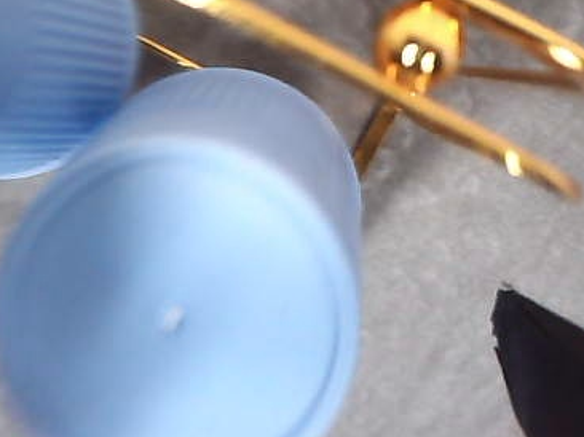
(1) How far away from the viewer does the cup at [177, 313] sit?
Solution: I'd estimate 10.9 cm.
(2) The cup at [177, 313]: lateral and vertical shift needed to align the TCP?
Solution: About 0.9 cm left and 0.9 cm up.
